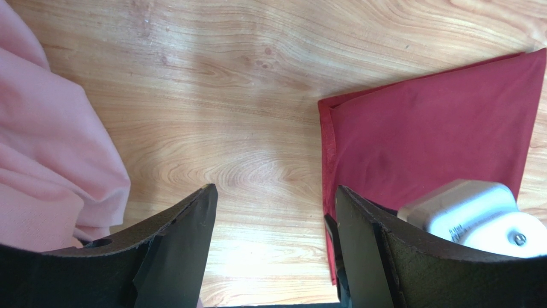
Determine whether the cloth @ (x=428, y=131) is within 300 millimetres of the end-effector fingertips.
Yes.

